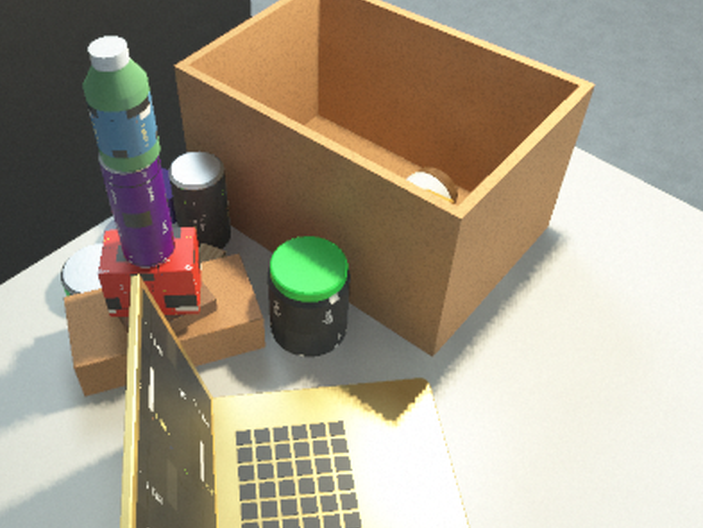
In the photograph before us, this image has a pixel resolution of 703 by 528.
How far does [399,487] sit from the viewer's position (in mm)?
754

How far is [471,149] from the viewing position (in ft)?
3.248

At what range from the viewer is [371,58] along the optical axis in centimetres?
99.9

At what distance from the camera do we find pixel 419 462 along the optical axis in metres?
0.772

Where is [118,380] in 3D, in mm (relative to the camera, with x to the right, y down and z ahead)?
(-252, 126, 808)

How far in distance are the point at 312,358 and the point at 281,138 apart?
24.7cm

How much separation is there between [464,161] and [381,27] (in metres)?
0.204

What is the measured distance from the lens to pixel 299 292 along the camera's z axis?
2.539 ft

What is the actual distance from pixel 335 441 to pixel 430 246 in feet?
0.714

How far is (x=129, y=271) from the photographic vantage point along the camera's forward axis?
734mm

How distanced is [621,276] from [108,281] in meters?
0.601

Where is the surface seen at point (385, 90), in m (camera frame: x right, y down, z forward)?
(0.044, -0.233, 1.019)

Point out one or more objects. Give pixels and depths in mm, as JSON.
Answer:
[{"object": "box", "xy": [161, 278], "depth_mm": 743}, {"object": "jar", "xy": [308, 296], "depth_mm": 775}, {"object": "can", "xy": [201, 197], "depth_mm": 868}]

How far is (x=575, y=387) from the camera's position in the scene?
0.853 metres

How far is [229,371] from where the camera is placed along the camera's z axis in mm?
840
